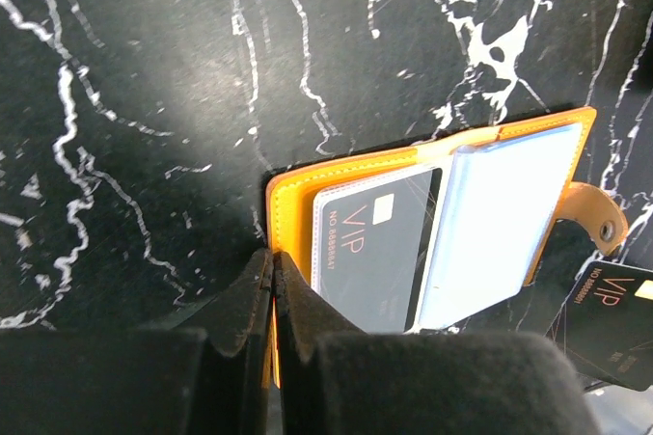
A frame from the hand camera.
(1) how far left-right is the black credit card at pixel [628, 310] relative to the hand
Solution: Right 16.3 cm.
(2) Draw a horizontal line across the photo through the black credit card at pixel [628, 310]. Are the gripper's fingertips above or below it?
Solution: Above.
